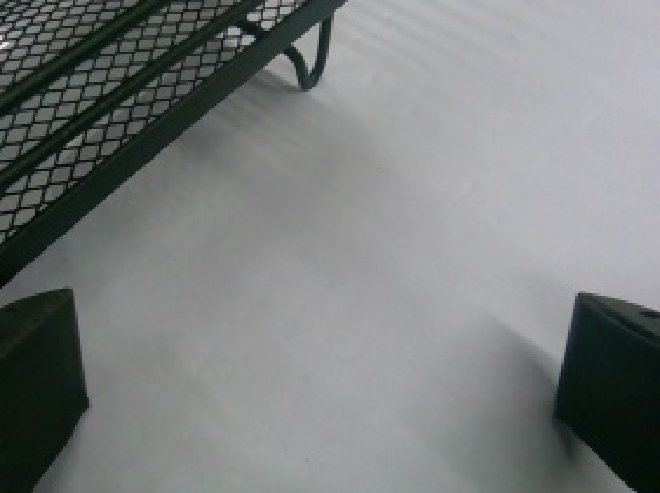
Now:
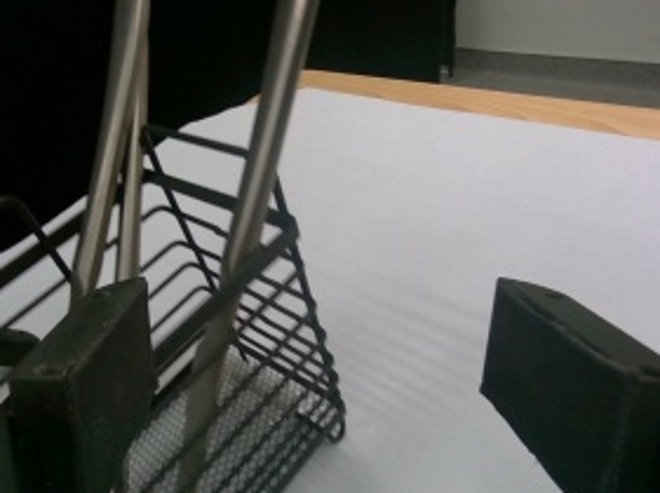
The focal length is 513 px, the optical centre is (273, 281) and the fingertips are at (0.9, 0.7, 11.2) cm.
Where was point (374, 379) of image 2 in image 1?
[371, 11]
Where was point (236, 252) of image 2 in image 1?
out of view
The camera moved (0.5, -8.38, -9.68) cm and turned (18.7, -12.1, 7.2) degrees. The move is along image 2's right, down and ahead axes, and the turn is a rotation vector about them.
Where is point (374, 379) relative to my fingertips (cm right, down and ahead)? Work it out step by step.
Same point in image 1: (371, 11)
Lens distortion: small
Corrected for the turn = (371, 11) rotated by (-18.7, 12.1, -7.2) degrees = (449, 175)
Disparity in y = 175 − 379 = -204 px
Pixels from centre = 175 − 281 = -106 px
Depth = (focal length × move down − pixels from centre × move ahead) / disparity = (513 × (-8.38) − (-106) × (-9.68)) / (-204) = (-4298.94 − 1026.08) / (-204) = -5325.02 / (-204) = 26.1 cm
Right of the camera = (x − centre x) × depth / focal length = (374 − 273) × 26.1 / 513 = 5.1 cm
Down from the camera = (y − centre y) × depth / focal length = (379 − 281) × 26.1 / 513 = 5.0 cm
Offset = (right, down, depth) − fingertips = (5.1, 5.0, 26.1) − (0.9, 0.7, 11.2) = (4.2, 4.3, 14.9) cm
Between the fingers? no
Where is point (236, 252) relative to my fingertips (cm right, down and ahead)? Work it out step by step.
Same point in image 1: out of view, so can't triangulate
Depth ≈ 14.8 cm
Right of the camera = (x − centre x) × depth / focal length = (236 − 273) × 14.8 / 513 = -1.1 cm
Down from the camera = (y − centre y) × depth / focal length = (252 − 281) × 14.8 / 513 = -0.8 cm
Offset = (right, down, depth) − fingertips = (-1.1, -0.8, 14.8) − (0.9, 0.7, 11.2) = (-2.0, -1.5, 3.6) cm
Between the fingers? no
